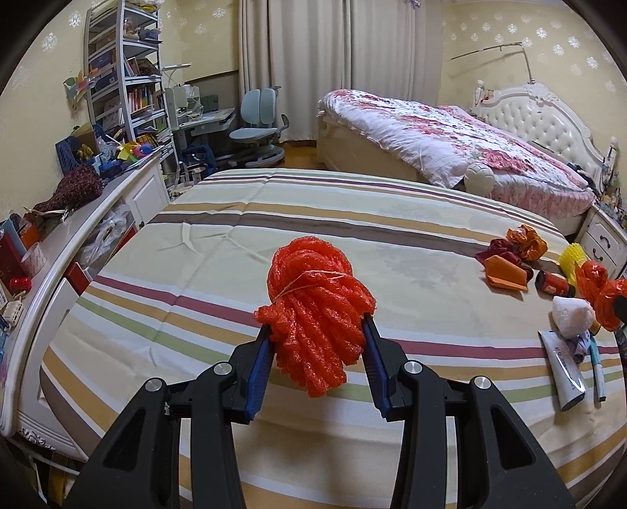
(1) What's the distance to point (x=320, y=140) from the camera position? Use metres. Round it. Just the number.
Solution: 2.0
(2) Is point (x=363, y=123) further away from the camera than point (x=276, y=394)? (Y/N)
Solution: Y
(3) the camera and point (x=336, y=108) more than 0.8 m apart? (Y/N)
Solution: Y
(4) I want to know how far point (x=281, y=58) is from the camera. Use metres. Round it. Just the number.
Solution: 1.8
(5) Depth estimate for point (x=319, y=64), please. Use metres. Round it. Just the number.
Solution: 1.9
(6) how far is it point (x=272, y=391) to point (x=363, y=123)
Use metres. Round it. Just the number.
Solution: 1.2
